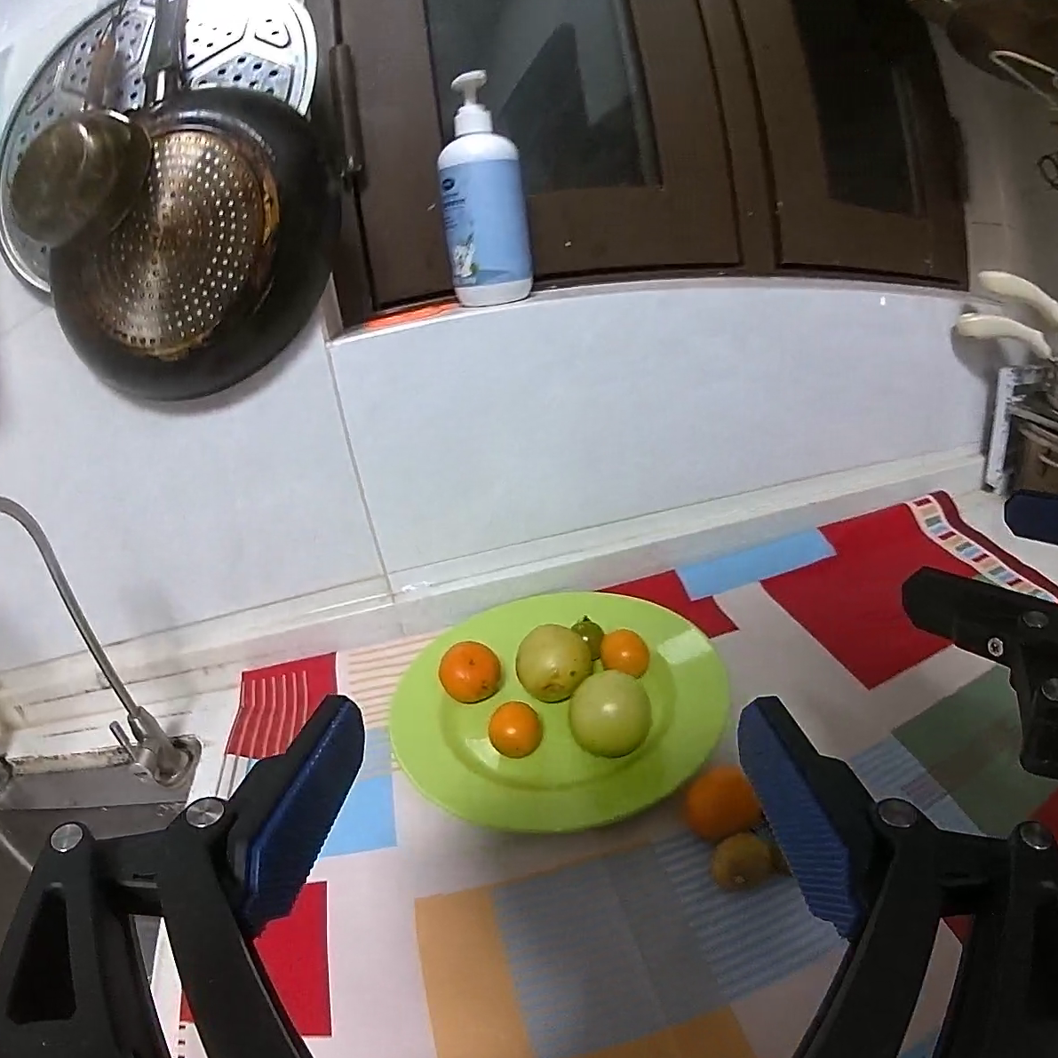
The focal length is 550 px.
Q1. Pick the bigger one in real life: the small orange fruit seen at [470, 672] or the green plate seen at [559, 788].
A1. The green plate.

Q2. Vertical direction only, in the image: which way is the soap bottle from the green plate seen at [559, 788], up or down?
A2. Up.

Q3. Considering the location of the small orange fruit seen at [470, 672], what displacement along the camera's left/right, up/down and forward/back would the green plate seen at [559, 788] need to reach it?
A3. Left by 5.7 cm; up by 5.4 cm; forward by 6.3 cm.

